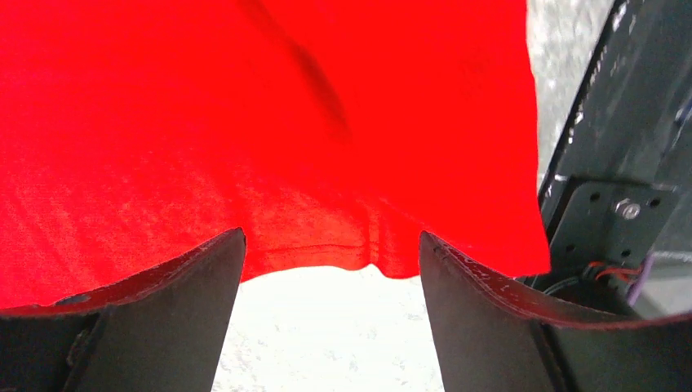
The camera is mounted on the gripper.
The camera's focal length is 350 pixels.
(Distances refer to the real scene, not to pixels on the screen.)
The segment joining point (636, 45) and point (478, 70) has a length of 0.087m.
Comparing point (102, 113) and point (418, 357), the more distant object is point (418, 357).
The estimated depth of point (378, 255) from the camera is 0.259m.
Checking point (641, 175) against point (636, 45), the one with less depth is point (636, 45).
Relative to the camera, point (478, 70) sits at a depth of 0.197m.
